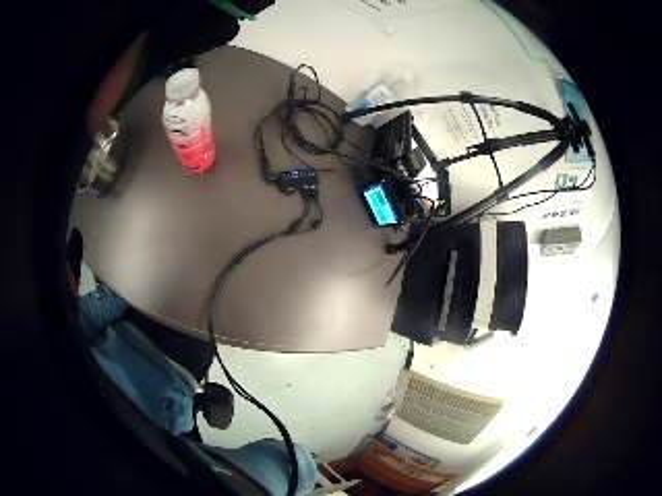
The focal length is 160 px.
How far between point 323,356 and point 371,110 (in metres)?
1.503

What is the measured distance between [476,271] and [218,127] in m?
1.082

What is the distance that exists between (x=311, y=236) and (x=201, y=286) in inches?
9.54

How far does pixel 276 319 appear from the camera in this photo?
0.289 metres

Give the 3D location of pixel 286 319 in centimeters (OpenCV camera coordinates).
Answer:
(-10.5, 17.1, 30.0)

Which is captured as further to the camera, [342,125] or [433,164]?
[433,164]

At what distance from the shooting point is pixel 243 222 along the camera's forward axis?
10.46 inches

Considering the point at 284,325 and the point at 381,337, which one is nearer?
the point at 284,325

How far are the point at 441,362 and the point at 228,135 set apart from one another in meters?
2.240

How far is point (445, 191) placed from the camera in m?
0.526

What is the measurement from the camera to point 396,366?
1534mm

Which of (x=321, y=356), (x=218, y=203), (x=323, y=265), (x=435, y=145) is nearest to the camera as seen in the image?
(x=218, y=203)

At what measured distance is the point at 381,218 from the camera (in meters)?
0.406

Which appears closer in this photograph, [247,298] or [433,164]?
[247,298]

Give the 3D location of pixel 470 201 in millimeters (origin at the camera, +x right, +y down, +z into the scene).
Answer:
(684, -191, 620)

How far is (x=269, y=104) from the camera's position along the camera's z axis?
28.4 cm

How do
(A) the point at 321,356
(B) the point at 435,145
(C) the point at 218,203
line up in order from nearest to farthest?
1. (C) the point at 218,203
2. (B) the point at 435,145
3. (A) the point at 321,356

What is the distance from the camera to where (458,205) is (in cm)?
70.2

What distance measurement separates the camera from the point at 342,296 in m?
0.377

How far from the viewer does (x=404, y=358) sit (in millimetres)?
1610

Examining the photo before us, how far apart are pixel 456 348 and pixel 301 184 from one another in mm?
1915

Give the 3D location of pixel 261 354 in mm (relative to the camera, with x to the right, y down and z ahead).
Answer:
(-505, 788, 837)

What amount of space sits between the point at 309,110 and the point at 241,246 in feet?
1.266
